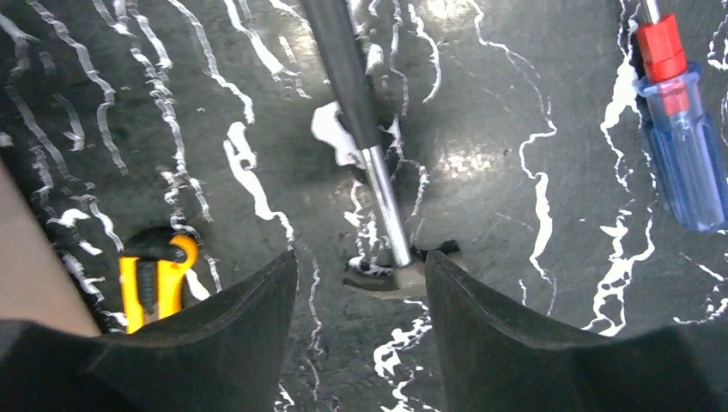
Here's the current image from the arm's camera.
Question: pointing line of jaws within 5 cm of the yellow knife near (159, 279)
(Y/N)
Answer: N.

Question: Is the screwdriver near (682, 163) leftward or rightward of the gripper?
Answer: I'd say right.

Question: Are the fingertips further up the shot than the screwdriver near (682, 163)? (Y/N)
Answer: N.

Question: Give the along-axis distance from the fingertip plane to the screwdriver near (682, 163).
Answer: Around 36 mm to go.

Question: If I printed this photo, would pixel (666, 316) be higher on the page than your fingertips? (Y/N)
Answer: N.

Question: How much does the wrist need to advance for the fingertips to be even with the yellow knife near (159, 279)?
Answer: Approx. 19 mm.

